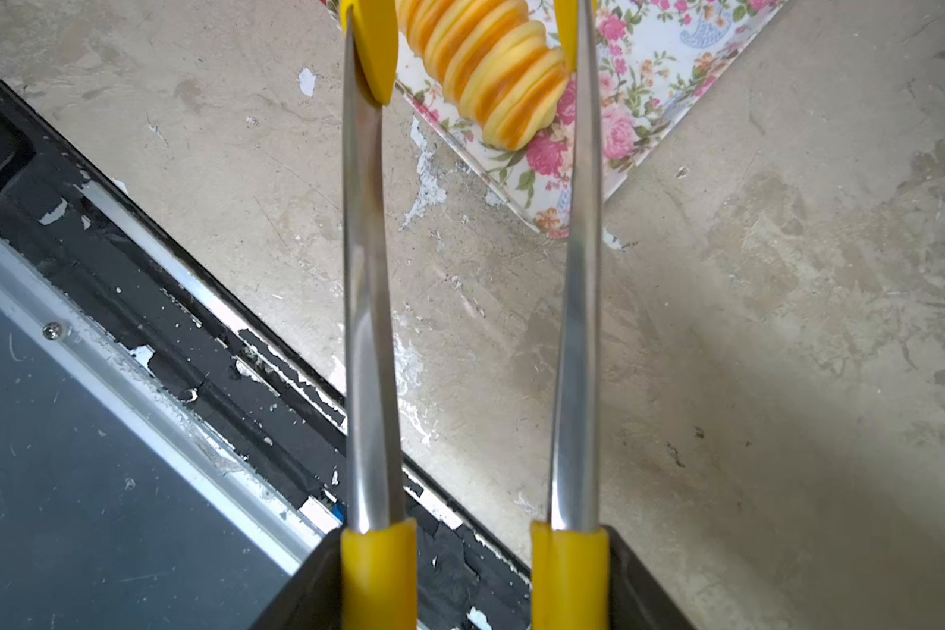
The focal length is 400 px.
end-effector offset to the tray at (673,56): Right by 0.137 m, then up by 0.116 m, then forward by 0.257 m
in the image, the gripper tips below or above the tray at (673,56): Below
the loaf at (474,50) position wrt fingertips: Right by 0.002 m, then up by 0.114 m, then forward by 0.200 m
